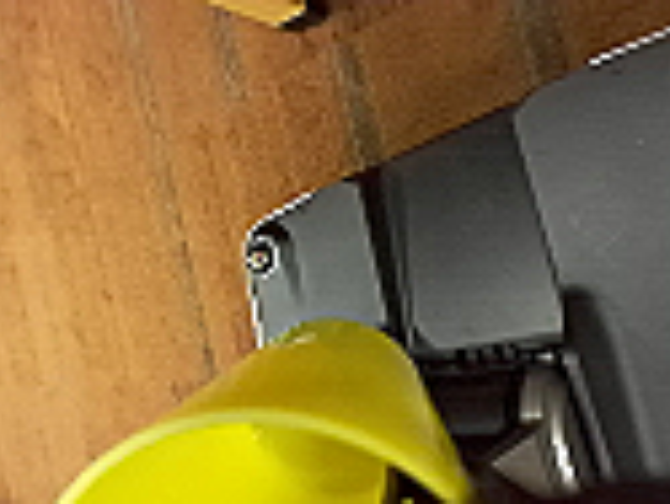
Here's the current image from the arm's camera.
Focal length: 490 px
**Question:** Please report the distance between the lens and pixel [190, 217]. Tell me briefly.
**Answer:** From the viewpoint of this photo, pixel [190, 217] is 121.0 centimeters away.

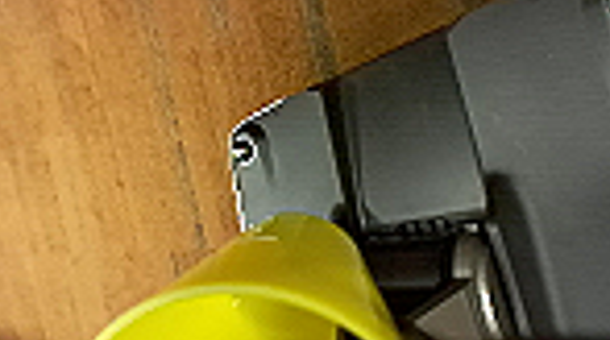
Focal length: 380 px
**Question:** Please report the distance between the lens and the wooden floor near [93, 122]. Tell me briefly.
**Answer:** From the viewpoint of this photo, the wooden floor near [93, 122] is 154.8 centimeters away.

